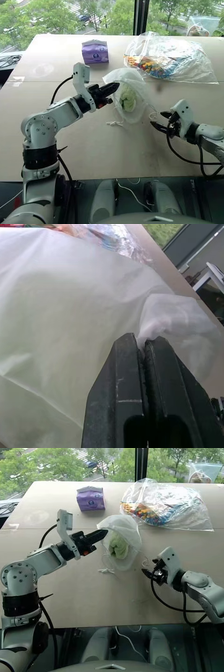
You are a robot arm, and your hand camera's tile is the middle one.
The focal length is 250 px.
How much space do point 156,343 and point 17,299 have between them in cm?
7.1

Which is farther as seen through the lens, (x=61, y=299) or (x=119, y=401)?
(x=61, y=299)

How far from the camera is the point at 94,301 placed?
11.7 cm

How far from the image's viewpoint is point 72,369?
0.346ft

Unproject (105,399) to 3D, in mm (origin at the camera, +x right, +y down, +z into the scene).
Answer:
(-2, 16, 64)

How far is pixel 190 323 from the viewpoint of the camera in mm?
106

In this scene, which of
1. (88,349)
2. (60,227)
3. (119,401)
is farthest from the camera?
(60,227)

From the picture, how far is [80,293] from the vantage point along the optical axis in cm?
11.9

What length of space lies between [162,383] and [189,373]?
10 mm

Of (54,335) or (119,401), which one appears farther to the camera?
(54,335)

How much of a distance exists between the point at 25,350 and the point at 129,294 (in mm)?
56

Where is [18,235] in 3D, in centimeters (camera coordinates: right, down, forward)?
(-5.5, -5.9, 14.1)

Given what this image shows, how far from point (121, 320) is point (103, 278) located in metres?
0.03

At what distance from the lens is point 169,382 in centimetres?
6.5

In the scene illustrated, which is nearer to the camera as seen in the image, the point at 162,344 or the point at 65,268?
the point at 162,344

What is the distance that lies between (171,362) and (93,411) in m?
0.03

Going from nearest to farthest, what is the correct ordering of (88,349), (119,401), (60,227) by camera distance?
(119,401) → (88,349) → (60,227)

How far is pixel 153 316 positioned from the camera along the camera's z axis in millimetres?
98

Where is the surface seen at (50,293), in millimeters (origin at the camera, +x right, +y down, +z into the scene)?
(-30, -21, 118)

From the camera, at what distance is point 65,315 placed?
0.12 metres

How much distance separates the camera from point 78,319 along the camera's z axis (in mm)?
114

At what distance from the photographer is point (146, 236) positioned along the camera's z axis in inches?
30.23

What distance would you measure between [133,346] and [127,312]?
0.130 feet
